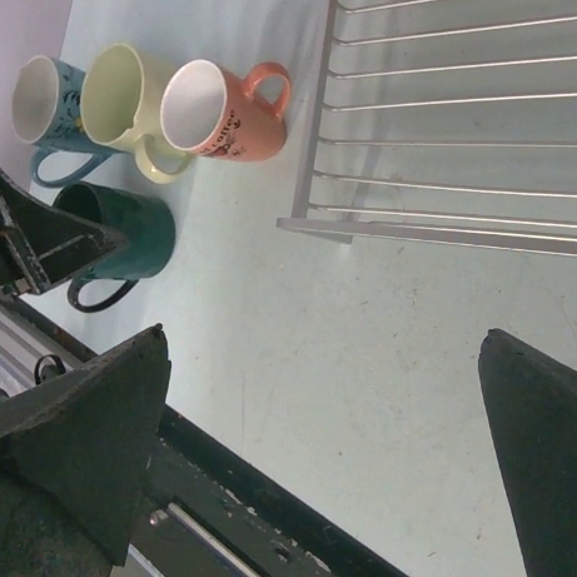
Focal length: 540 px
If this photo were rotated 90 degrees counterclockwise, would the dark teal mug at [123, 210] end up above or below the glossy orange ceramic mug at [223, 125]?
below
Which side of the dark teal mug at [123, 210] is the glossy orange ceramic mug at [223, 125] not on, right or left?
left
